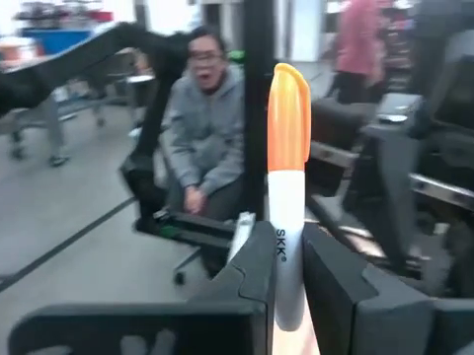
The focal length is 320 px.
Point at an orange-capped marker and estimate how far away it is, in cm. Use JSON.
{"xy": [289, 94], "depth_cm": 10.6}
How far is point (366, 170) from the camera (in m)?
0.186
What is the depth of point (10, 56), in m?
2.558
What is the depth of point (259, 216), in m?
0.570
